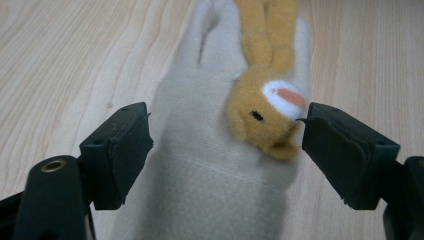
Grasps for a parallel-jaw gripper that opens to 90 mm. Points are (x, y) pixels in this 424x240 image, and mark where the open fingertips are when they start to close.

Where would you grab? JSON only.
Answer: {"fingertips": [[187, 89], [315, 115]]}

